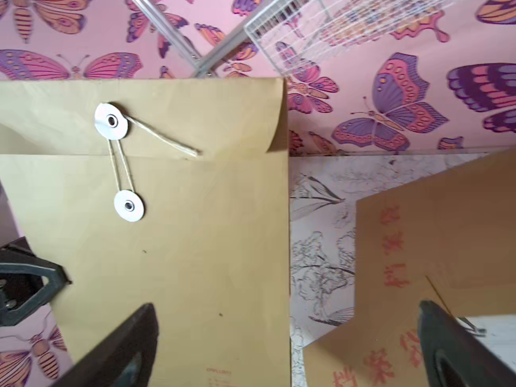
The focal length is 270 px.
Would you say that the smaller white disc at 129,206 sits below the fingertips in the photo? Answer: no
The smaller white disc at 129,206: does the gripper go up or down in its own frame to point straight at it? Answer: down
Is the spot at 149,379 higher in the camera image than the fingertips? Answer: no
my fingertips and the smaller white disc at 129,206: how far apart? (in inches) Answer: 6.4 in
